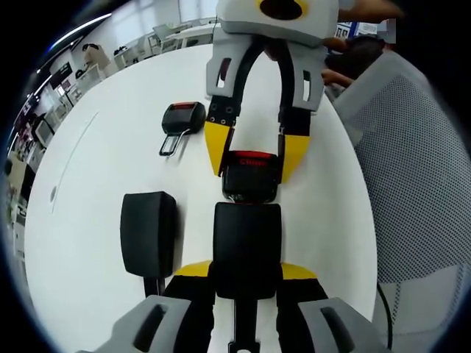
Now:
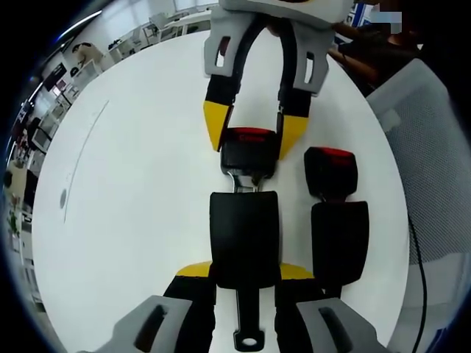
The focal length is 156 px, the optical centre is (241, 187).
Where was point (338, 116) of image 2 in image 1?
hidden
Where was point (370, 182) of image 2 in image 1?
[314, 188]
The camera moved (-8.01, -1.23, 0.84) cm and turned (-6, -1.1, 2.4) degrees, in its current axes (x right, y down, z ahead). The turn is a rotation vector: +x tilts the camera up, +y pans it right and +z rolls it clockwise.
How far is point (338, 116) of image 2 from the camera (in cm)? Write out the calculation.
Same point in image 1: hidden, so can't triangulate
Depth ≈ 17.8 cm
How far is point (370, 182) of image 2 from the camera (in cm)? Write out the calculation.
Same point in image 1: (314, 188)
Lens distortion: too large to triangulate
Depth ≈ 14.7 cm
